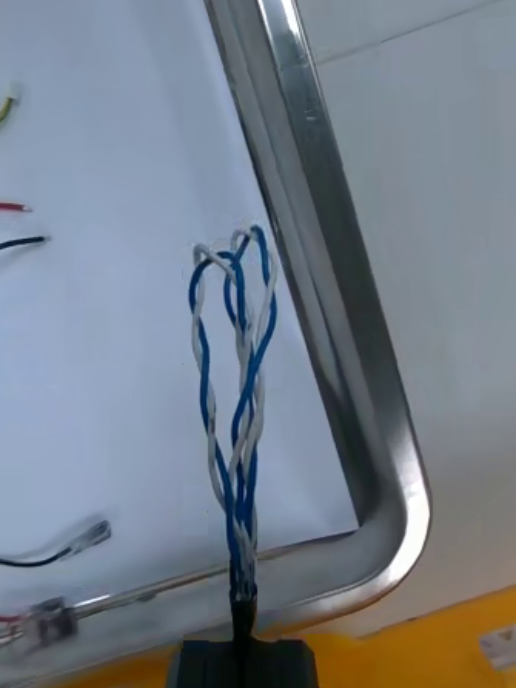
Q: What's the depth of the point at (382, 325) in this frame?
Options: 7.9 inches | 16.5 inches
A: 7.9 inches
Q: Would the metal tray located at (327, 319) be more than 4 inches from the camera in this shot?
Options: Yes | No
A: Yes
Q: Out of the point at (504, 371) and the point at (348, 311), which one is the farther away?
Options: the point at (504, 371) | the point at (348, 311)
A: the point at (504, 371)
